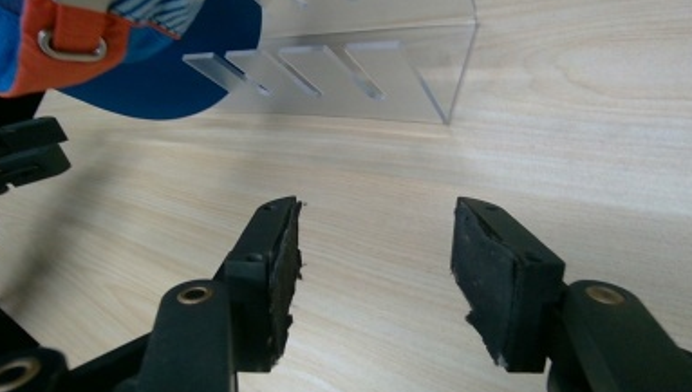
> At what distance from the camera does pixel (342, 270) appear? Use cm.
21.0 cm
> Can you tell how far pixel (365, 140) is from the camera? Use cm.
23.0 cm
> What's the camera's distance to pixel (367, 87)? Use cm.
19.2 cm
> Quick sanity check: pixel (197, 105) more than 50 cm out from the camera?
no
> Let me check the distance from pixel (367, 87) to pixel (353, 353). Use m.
0.130 m
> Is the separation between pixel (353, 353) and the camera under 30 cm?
yes
